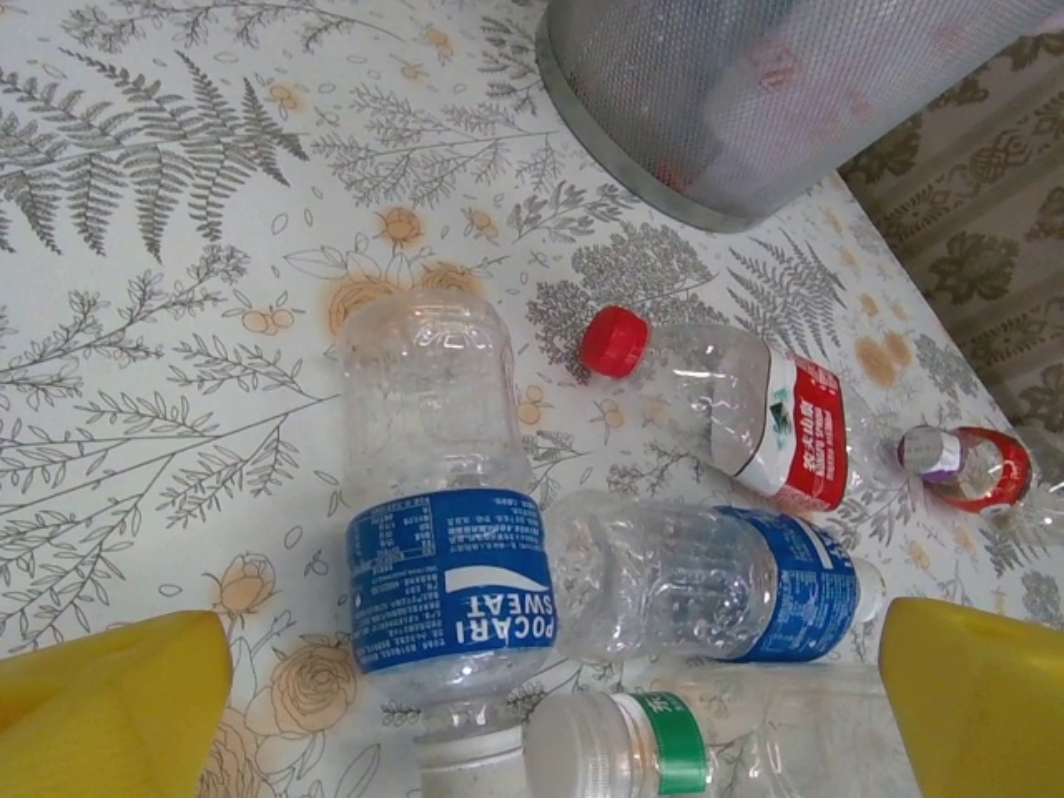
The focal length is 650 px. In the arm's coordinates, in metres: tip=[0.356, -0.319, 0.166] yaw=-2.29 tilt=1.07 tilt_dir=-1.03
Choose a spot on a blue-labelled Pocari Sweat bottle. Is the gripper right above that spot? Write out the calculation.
Blue-labelled Pocari Sweat bottle: at (441, 566)
Where the gripper would land: (325, 719)
Offset right in the picture ≈ 0.012 m
Offset up in the picture ≈ 0.035 m
Picture right, in the arm's axes = (cos(yaw), sin(yaw)) = (cos(-2.29), sin(-2.29)) = (-0.659, -0.752)
Picture up, in the arm's axes = (-sin(yaw), cos(yaw)) = (0.752, -0.659)
Move = offset right × picture right + offset up × picture up = 0.012 × (-0.659, -0.752) + 0.035 × (0.752, -0.659) = (0.018, -0.032) m
Goal = tip + move = (0.356, -0.319) + (0.018, -0.032) = (0.374, -0.351) m
Length of the move = √(0.018² + (-0.032)²) = 0.037 m
Lined up (within 0.02 m)? 0.037 ≥ 0.02, so no
